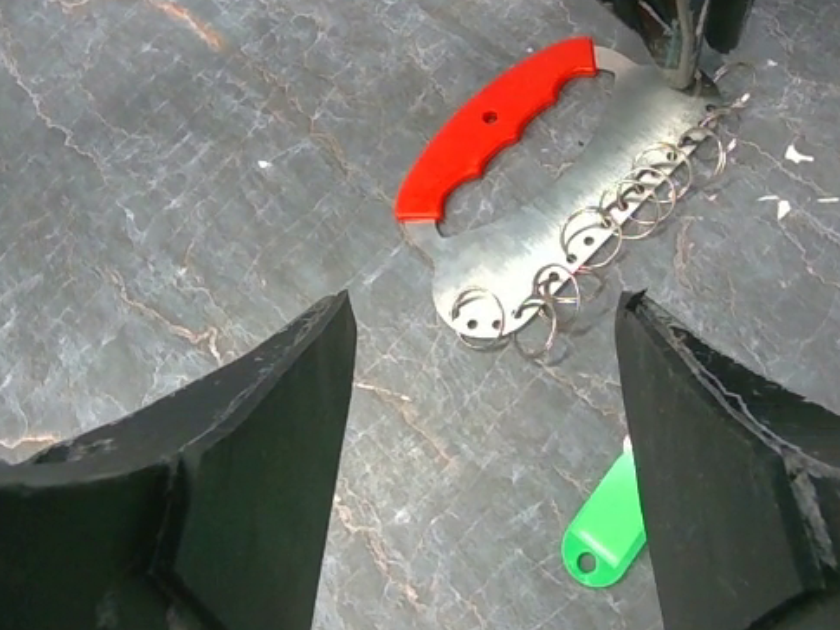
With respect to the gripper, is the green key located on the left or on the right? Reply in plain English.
Hmm, right.
